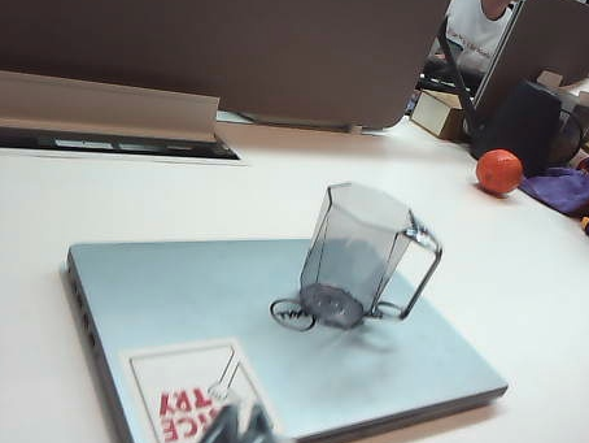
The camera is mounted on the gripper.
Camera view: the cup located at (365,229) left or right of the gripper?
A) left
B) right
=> B) right
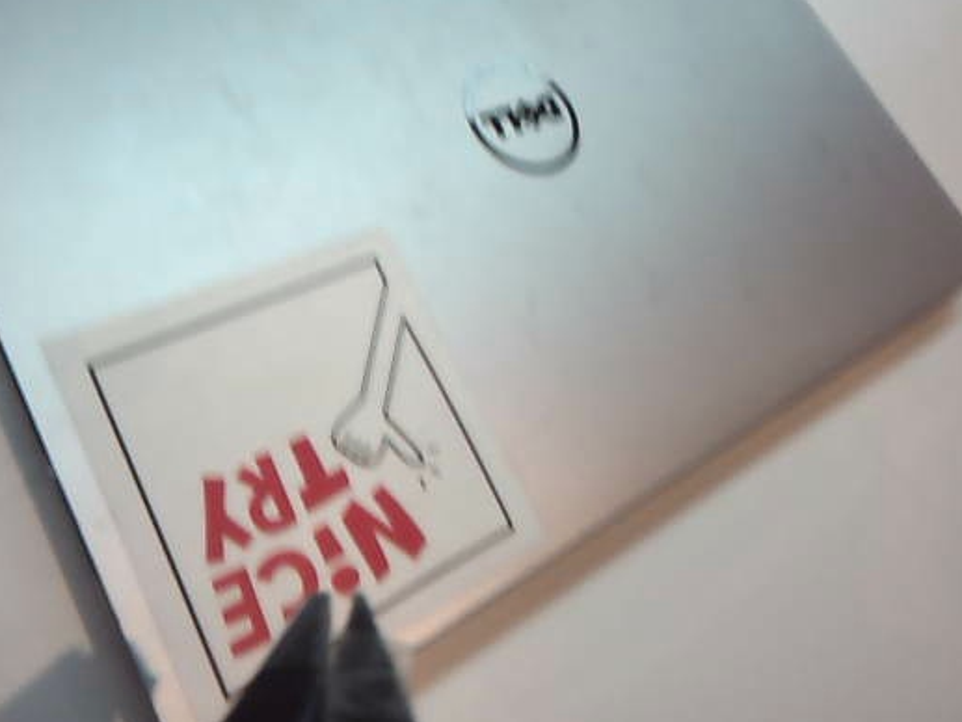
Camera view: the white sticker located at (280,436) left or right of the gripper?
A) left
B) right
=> A) left
